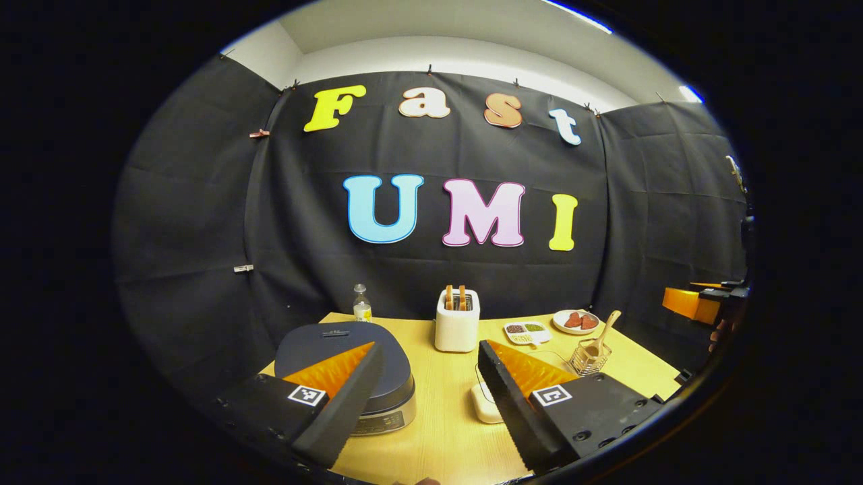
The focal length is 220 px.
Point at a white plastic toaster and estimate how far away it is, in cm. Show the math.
Position in the image: (457, 327)
Opposite edges: (435, 319), (478, 321)
Size in the image = √((478 - 435)² + (321 - 319)²) = 43 px
Real size ≈ 11.9 cm
Depth = focal length · real size / size in the image = 220 · 11.9 / 43 = 60.9 cm
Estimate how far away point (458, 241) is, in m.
0.843
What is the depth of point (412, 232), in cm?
83.6
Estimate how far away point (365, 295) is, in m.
0.829
